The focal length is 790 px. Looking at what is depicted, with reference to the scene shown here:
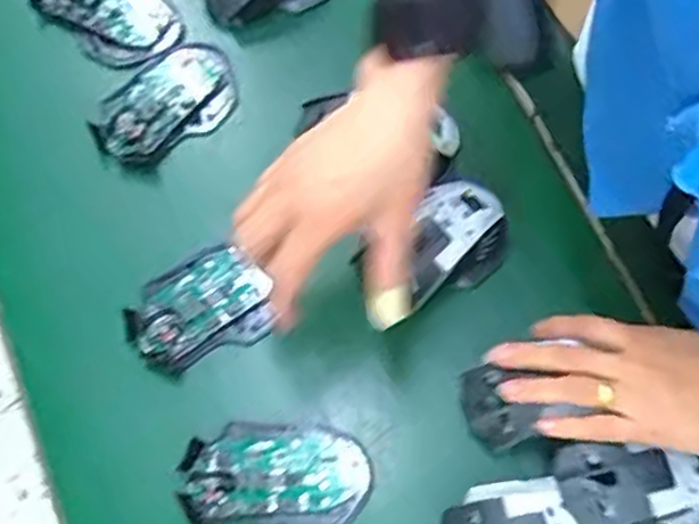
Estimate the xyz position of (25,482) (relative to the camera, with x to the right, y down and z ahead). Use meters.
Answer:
(-0.200, 0.138, 0.494)

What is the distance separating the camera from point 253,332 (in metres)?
0.54

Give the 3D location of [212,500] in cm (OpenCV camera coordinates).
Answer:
(-8.3, 14.7, 47.6)

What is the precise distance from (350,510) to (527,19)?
0.993 feet

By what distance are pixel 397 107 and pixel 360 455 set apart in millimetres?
219

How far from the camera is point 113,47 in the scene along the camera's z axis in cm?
63.1

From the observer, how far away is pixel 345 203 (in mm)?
417

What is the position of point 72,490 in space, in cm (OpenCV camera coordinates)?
(-17.1, 14.3, 49.2)

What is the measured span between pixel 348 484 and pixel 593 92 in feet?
0.96

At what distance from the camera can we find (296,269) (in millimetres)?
426

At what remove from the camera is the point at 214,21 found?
647 mm

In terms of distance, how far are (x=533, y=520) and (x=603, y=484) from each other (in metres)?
0.05

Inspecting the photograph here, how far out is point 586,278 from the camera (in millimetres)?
606

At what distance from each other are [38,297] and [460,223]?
0.33 m

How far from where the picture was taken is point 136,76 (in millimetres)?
617

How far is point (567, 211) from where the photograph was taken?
60.6 cm

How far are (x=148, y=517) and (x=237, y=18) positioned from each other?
1.236 feet

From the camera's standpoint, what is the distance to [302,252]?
424 mm

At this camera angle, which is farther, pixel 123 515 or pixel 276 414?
pixel 276 414
